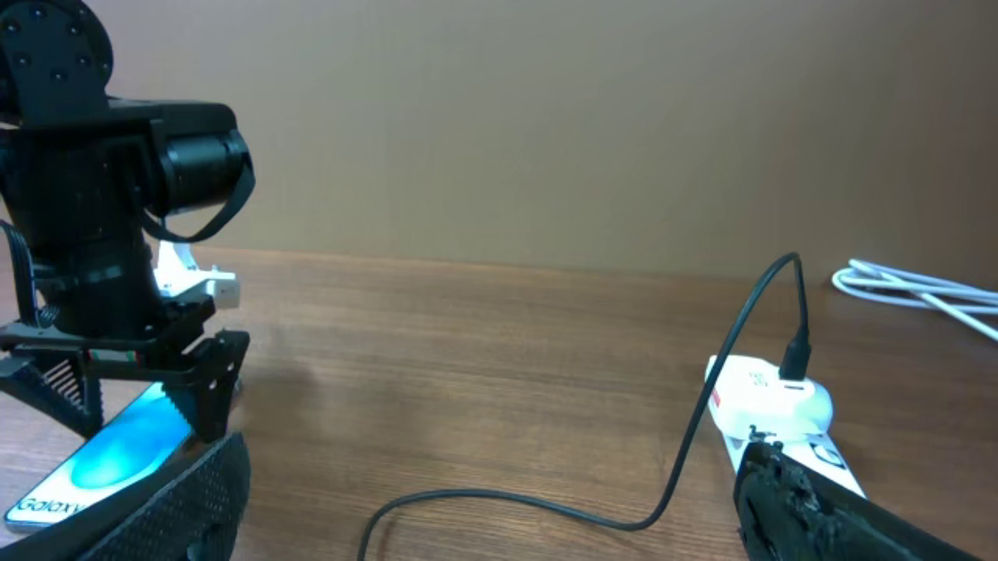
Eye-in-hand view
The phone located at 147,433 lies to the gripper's left.
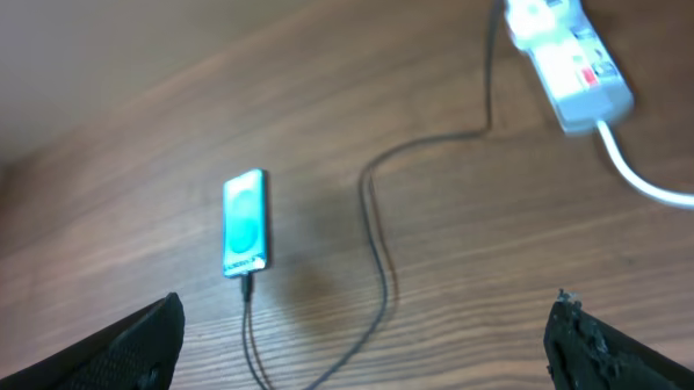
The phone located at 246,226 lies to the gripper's left.
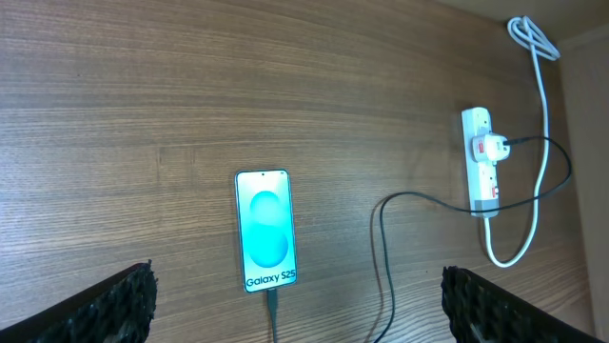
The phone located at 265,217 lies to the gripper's left.
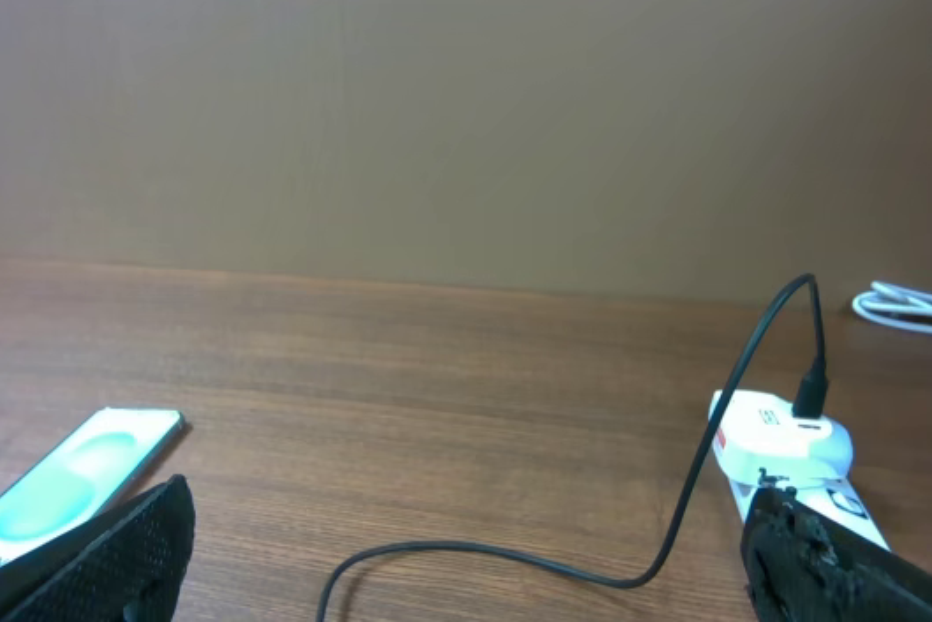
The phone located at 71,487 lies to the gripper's left.
